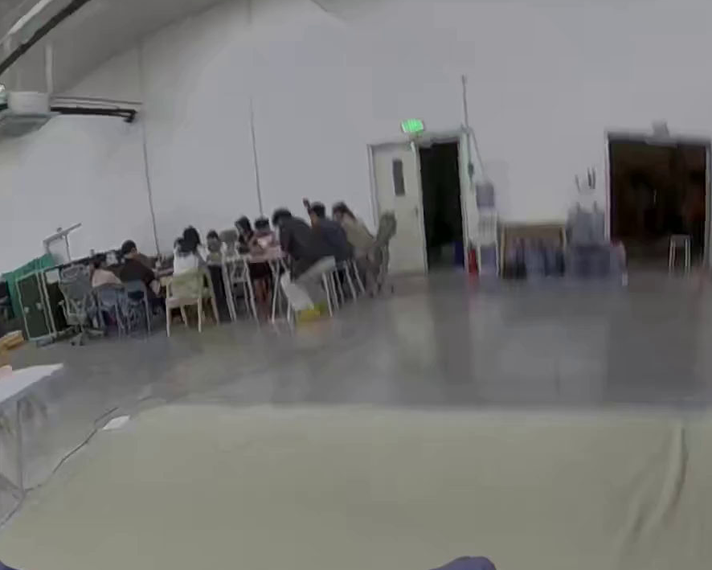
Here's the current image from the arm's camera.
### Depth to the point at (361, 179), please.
It's 7.17 m away.

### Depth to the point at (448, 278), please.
It's 6.48 m away.

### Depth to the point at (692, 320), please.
It's 3.48 m away.

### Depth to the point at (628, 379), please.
It's 2.37 m away.

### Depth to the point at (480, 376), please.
It's 2.72 m away.

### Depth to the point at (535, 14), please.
It's 5.79 m away.

